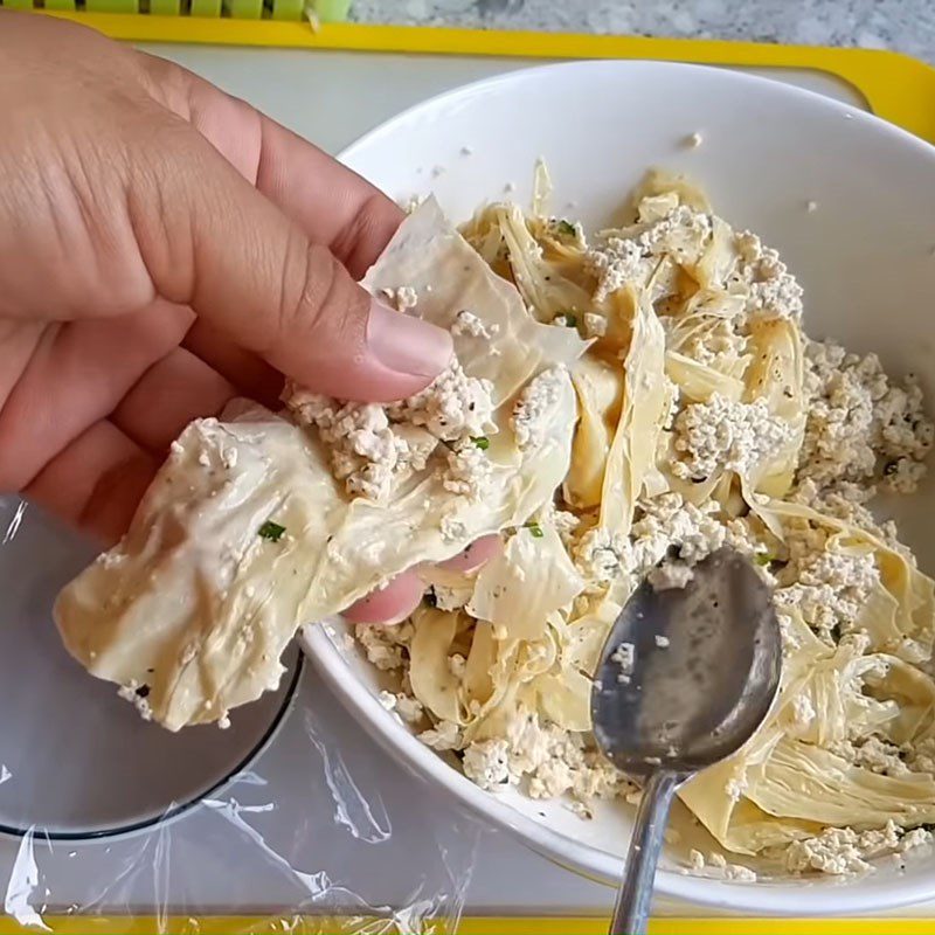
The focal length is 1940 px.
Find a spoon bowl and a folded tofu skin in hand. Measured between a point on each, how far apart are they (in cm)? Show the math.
Spoon bowl: at (687, 670), depth ~ 42.4 cm
Folded tofu skin in hand: at (321, 499), depth ~ 38.5 cm
Difference in the image plane ~ 8.6 cm
Depth difference = 42.4 - 38.5 = 3.9 cm
Total distance = sqrt(difference in the image plane**2 + depth difference**2) = sqrt(8.6**2 + 3.9**2) = 9.4 cm
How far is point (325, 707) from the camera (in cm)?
44.6
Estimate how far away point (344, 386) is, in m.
0.384
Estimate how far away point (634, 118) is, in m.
0.471
